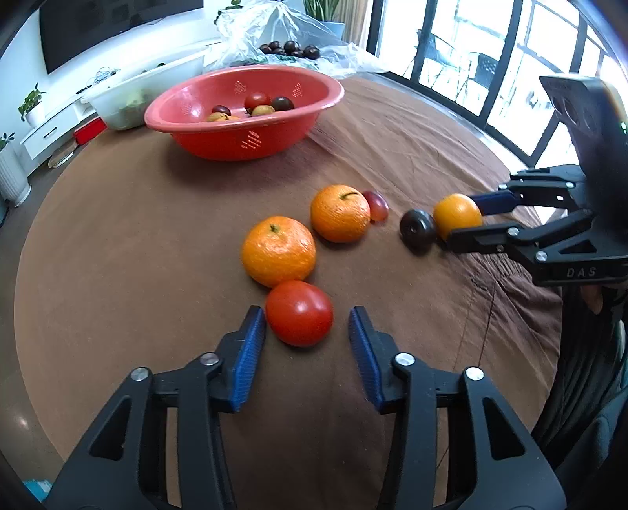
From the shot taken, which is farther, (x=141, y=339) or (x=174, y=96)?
(x=174, y=96)

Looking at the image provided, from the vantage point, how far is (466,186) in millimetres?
211

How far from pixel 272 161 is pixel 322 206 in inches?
3.65

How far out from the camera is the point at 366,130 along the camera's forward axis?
0.255 metres

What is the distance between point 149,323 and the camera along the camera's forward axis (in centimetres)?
11.9

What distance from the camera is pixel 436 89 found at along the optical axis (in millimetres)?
1718

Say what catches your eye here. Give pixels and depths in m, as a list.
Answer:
- red grape (377, 205): 0.163 m
- tomato (299, 313): 0.102 m

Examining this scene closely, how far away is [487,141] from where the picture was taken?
4.517 feet

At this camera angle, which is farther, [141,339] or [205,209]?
[205,209]

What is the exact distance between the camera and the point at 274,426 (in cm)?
9.5

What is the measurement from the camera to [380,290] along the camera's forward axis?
0.140m

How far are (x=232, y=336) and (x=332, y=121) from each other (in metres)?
0.264

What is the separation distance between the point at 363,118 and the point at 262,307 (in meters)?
0.268

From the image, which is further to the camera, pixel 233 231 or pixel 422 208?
pixel 422 208

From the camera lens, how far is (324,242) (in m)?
0.158

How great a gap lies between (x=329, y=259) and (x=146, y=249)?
0.423 feet

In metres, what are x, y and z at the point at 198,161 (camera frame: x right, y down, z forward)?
(-0.104, -0.087, 0.205)

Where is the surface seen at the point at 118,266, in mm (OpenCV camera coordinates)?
(-137, 11, 137)
